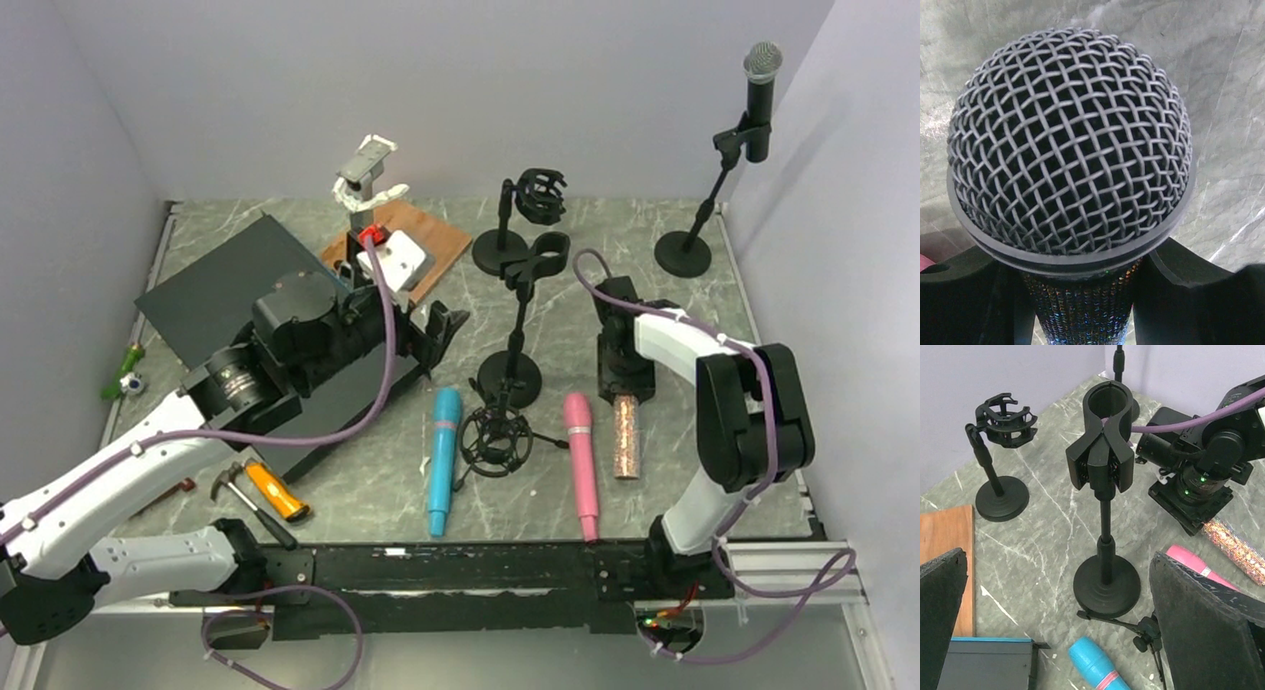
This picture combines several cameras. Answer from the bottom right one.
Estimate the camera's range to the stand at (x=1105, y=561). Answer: It's roughly 43.4 cm from the lens.
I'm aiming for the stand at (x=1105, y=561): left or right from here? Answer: Should be right.
